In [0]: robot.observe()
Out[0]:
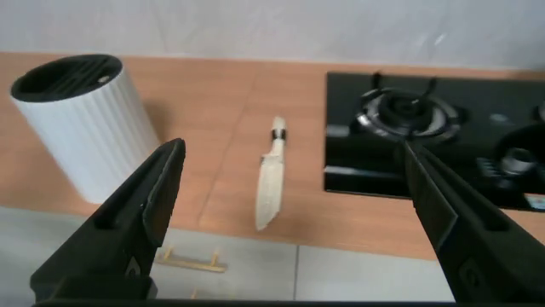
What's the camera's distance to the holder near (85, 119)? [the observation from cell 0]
around 0.370 m
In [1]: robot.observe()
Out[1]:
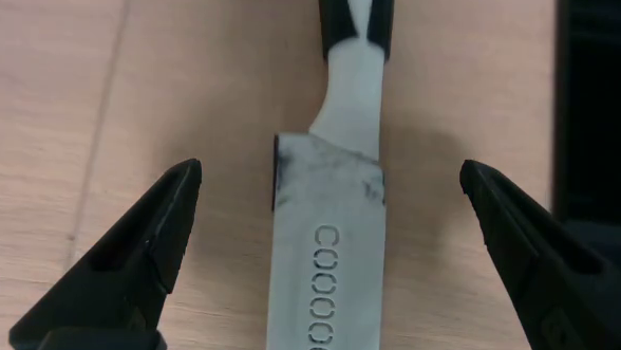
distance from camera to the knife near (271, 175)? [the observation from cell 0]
around 0.470 m
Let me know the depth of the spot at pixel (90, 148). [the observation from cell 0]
around 0.396 m
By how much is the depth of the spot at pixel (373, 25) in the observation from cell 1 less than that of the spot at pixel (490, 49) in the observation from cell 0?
0.636 m
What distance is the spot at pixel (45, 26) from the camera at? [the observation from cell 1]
around 0.154 m
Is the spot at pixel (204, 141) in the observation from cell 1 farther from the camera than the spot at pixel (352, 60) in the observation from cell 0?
no
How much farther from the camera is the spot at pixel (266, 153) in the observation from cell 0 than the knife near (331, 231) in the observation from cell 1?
0.403 m
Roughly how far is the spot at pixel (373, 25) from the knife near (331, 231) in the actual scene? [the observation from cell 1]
around 0.081 m
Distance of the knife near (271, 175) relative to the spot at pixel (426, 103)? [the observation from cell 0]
around 0.392 m
